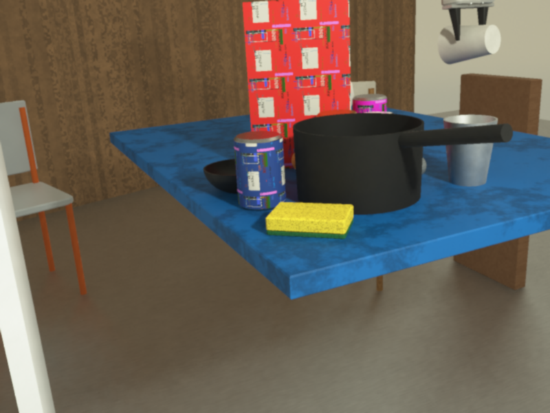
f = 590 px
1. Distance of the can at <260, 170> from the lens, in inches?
34.0
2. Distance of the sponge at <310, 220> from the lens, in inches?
30.0
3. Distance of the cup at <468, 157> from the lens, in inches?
36.5
